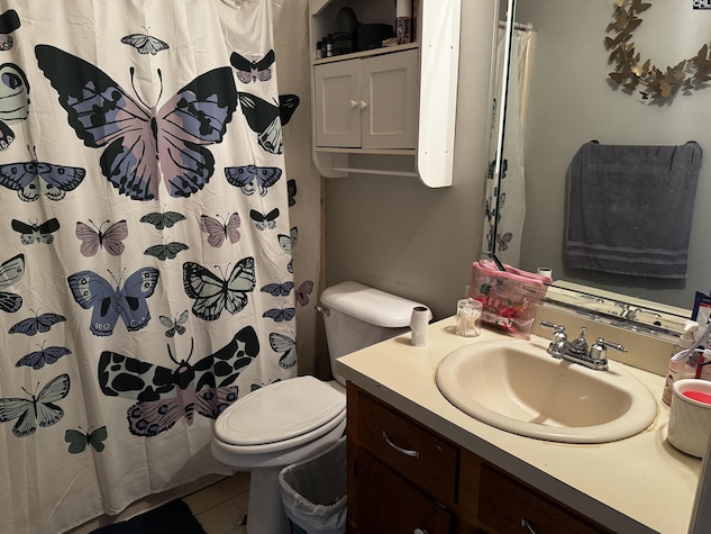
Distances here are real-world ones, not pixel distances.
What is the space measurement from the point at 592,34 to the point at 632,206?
17.2 inches

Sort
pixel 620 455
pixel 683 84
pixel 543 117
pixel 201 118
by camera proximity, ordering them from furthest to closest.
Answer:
pixel 201 118
pixel 543 117
pixel 683 84
pixel 620 455

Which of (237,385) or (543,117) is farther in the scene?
(237,385)

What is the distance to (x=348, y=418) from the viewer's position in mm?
1296

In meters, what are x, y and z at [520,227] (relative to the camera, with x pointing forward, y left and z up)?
(1.45, -0.48, 0.11)

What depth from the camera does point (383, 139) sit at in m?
1.55

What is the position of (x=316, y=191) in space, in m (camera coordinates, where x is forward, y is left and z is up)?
(2.06, 0.16, 0.31)

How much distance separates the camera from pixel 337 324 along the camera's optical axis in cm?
186

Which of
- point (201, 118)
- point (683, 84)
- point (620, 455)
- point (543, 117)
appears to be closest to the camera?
point (620, 455)

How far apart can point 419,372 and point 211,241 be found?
3.04 feet

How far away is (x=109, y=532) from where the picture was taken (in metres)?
1.78

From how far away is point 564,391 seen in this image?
1.21 m

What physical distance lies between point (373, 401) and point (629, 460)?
0.55m

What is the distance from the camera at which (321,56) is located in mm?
1727

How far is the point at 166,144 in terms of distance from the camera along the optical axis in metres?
1.62

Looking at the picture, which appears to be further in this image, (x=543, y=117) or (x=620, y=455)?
(x=543, y=117)

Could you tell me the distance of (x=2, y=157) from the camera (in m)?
1.39

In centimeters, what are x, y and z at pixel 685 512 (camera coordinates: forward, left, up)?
(77, -51, -38)

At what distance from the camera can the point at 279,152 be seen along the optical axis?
184cm

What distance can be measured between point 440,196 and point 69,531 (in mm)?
1721

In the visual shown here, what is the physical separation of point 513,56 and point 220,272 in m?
1.18

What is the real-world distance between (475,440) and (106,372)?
1.26 metres
